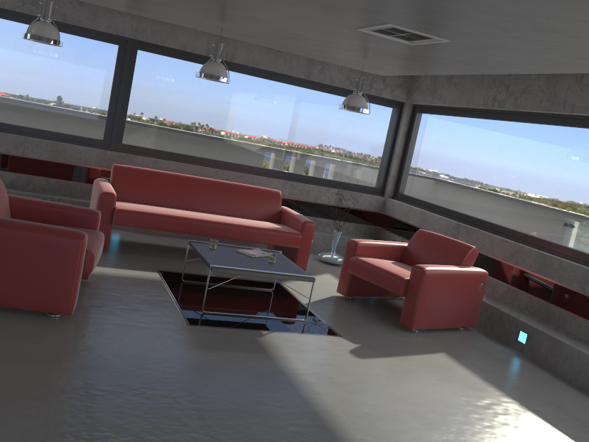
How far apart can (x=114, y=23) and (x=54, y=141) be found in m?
1.70

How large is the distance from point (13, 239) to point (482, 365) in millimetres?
4072

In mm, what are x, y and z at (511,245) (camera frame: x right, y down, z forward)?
(2466, 277, 7260)

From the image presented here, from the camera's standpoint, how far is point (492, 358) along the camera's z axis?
5998mm

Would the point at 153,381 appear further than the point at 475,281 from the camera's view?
No

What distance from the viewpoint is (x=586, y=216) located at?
658 centimetres

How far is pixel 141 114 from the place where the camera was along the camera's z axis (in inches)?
332

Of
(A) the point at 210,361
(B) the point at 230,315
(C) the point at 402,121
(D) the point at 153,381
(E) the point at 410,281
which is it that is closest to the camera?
(D) the point at 153,381

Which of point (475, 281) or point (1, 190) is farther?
point (475, 281)

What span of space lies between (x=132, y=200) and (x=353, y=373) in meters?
3.91

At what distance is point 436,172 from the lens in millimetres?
9077

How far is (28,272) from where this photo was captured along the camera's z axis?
14.9ft

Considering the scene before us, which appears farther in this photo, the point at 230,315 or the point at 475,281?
the point at 475,281

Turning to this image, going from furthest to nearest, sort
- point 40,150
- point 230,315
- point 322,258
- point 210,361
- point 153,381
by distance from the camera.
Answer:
point 322,258 → point 40,150 → point 230,315 → point 210,361 → point 153,381

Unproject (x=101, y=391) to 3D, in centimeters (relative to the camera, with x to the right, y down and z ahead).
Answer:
(-114, 100, 371)

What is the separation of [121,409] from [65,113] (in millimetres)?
5536

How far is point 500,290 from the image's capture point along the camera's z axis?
24.0 feet

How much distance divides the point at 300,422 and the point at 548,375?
302 cm

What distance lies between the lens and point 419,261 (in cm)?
714

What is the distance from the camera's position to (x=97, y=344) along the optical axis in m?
4.37

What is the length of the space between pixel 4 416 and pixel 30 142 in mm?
5394

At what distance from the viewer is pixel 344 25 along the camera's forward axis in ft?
16.9

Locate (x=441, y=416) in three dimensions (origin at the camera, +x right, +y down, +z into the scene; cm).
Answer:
(101, 135, 440)
